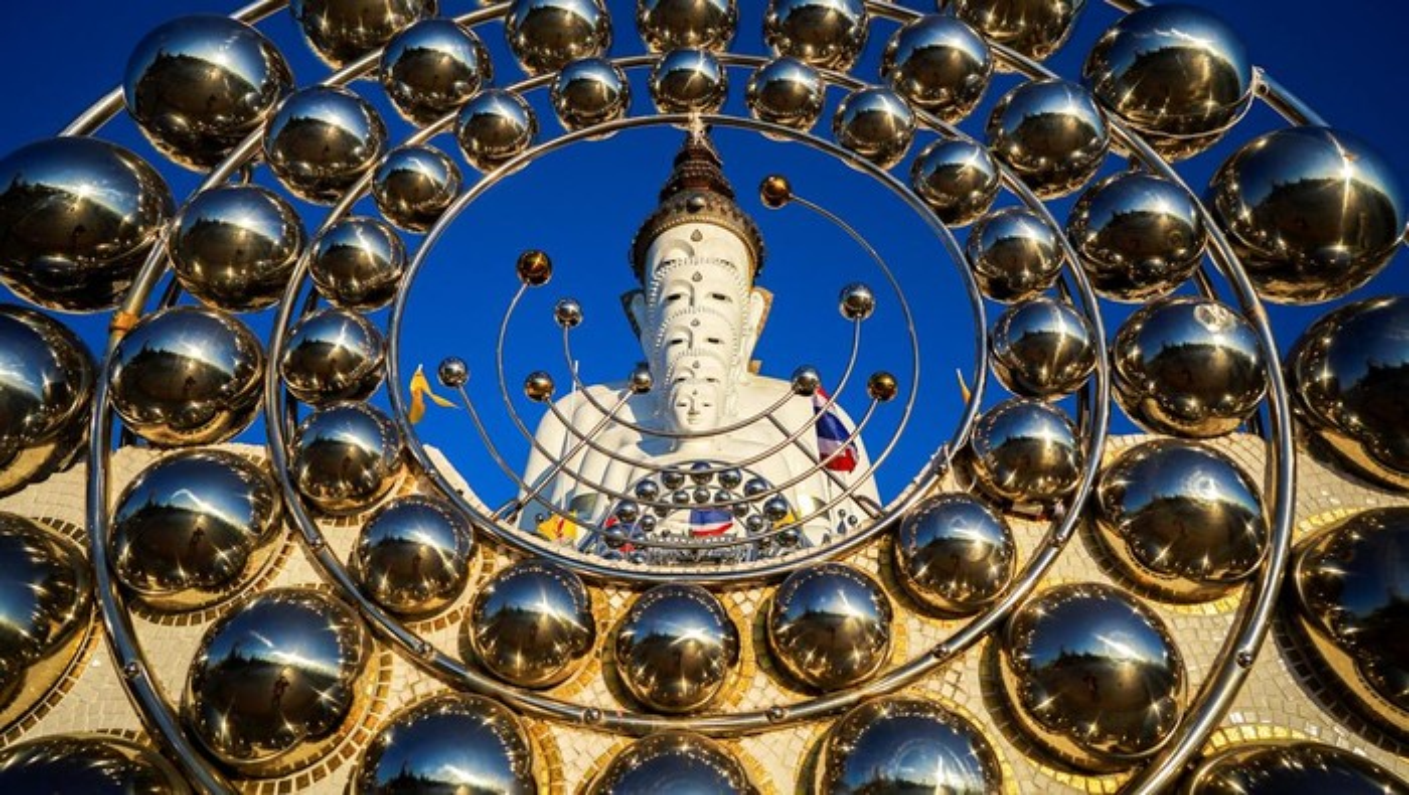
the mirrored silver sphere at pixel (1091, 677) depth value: 1.35 meters
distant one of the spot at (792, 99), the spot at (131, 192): The spot at (792, 99)
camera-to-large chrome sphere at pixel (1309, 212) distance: 1.57 meters
